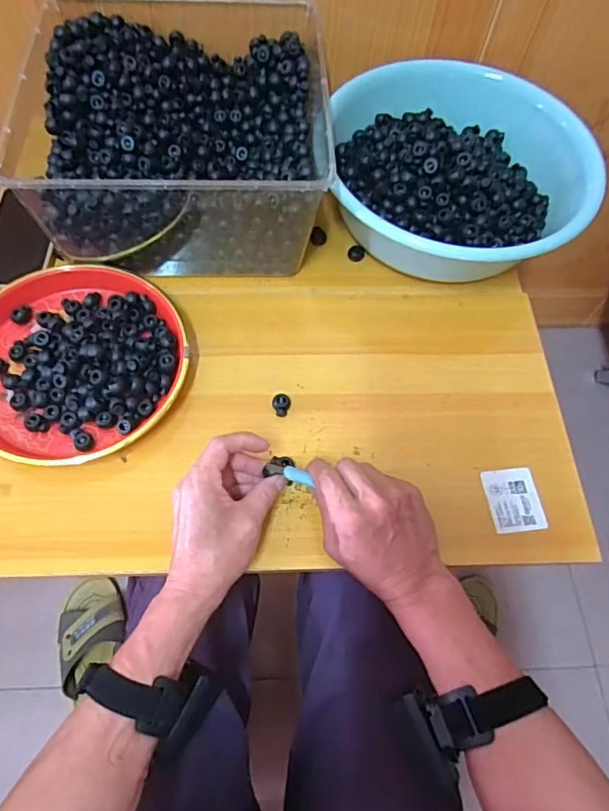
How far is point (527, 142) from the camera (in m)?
0.52
